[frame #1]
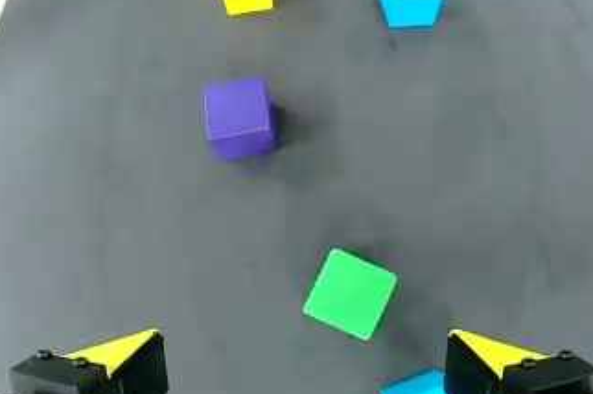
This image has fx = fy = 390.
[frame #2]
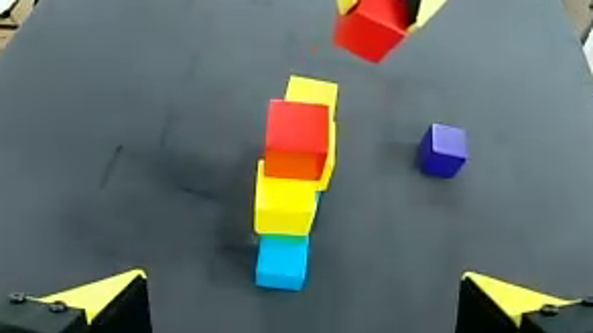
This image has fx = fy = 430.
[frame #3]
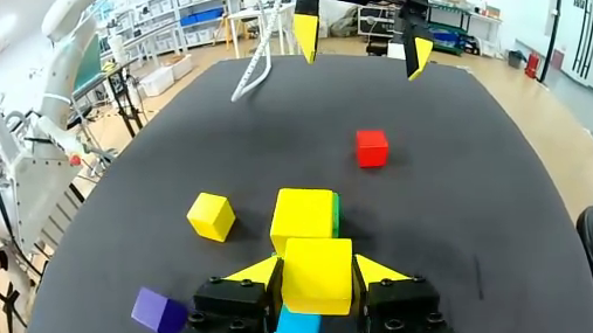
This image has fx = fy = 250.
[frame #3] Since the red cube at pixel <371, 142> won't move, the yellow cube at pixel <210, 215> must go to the right in the image to meet it.
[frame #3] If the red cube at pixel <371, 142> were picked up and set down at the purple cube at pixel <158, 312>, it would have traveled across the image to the left.
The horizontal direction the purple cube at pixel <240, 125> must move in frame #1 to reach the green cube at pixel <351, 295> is right.
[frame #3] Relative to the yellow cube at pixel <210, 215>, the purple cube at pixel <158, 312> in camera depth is closer.
